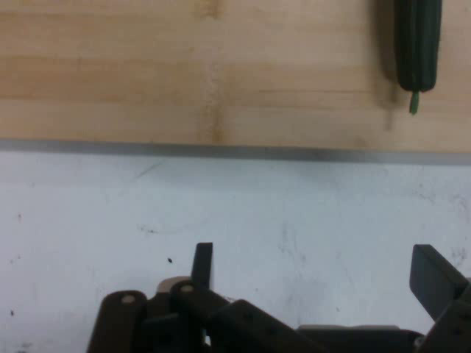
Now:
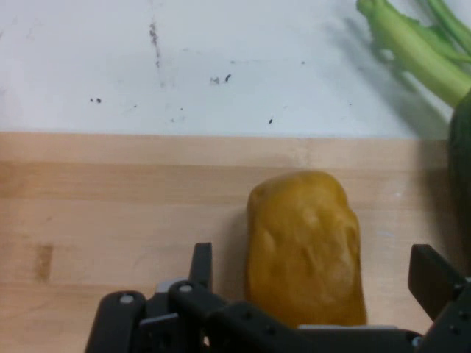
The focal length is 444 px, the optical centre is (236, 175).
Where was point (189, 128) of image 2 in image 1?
out of view
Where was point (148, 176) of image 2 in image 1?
out of view
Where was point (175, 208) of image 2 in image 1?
out of view
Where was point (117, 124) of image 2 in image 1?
out of view
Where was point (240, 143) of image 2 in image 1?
out of view
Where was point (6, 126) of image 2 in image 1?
out of view
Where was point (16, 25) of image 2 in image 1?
out of view
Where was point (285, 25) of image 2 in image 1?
out of view
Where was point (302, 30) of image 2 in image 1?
out of view
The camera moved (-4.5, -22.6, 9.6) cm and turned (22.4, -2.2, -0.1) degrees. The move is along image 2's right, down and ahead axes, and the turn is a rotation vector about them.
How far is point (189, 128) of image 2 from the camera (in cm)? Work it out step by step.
In image 1: out of view, so can't triangulate
Depth: about 29.5 cm
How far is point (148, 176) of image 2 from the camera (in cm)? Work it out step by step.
In image 1: out of view, so can't triangulate
Depth: about 27.7 cm
